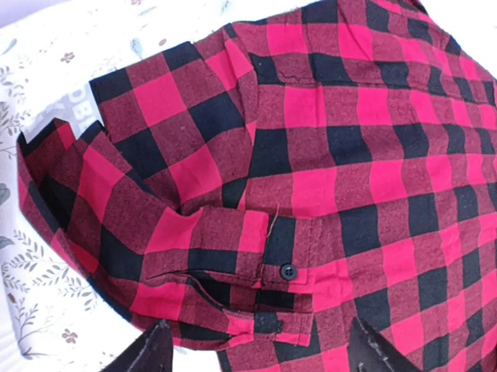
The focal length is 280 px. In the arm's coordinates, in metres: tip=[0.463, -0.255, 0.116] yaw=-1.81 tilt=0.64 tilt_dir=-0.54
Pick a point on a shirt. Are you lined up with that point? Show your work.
Shirt: at (294, 174)
Going straight down, the gripper lands at: (229, 285)
Offset right in the picture ≈ 0.051 m
Offset up in the picture ≈ 0.087 m
Picture right, in the arm's axes = (cos(yaw), sin(yaw)) = (cos(-1.81), sin(-1.81)) = (-0.237, -0.972)
Picture up, in the arm's axes = (-sin(yaw), cos(yaw)) = (0.972, -0.237)
Move = offset right * picture right + offset up * picture up = 0.051 * (-0.237, -0.972) + 0.087 * (0.972, -0.237) = (0.072, -0.070) m
New position = tip + move = (0.463, -0.255) + (0.072, -0.070) = (0.535, -0.325) m
Length of the move = sqrt(0.072^2 + (-0.070)^2) = 0.100 m
Lined up (within 0.02 m)? 0.100 >= 0.02, so no
